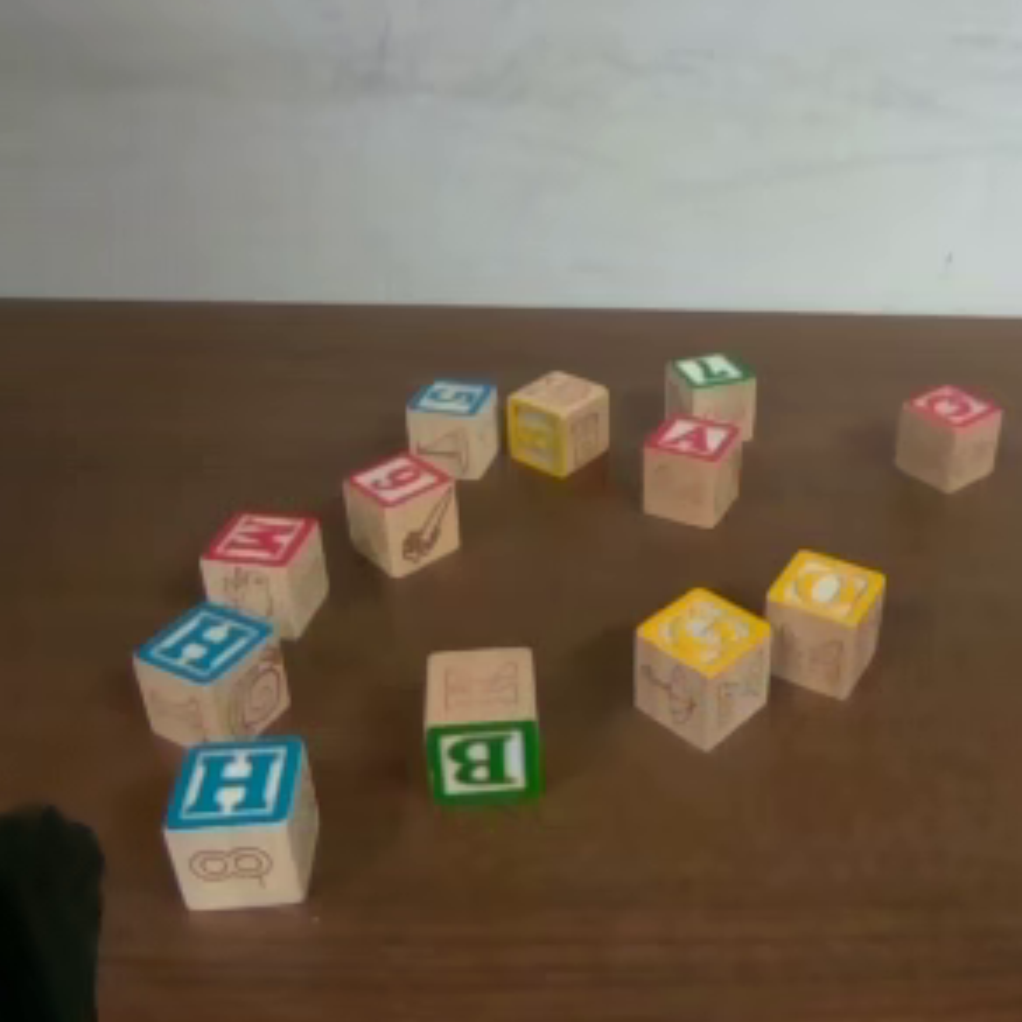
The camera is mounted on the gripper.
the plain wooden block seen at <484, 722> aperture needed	2.9 centimetres
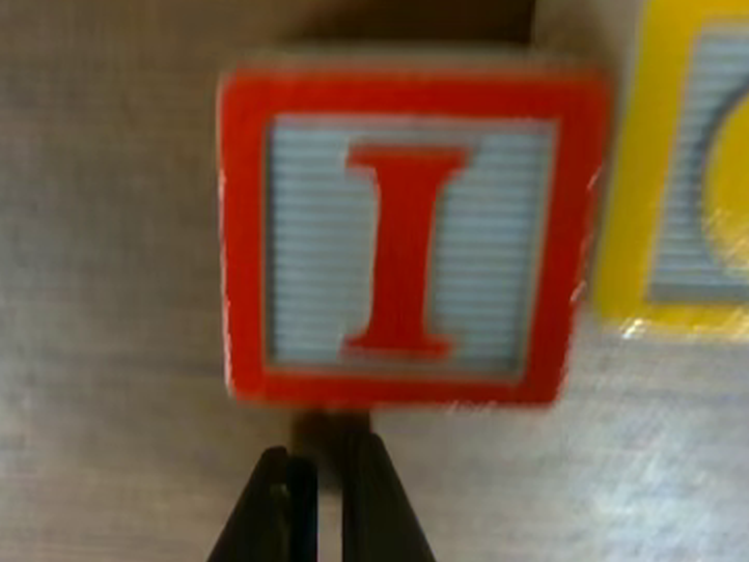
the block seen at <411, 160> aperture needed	3.1 centimetres
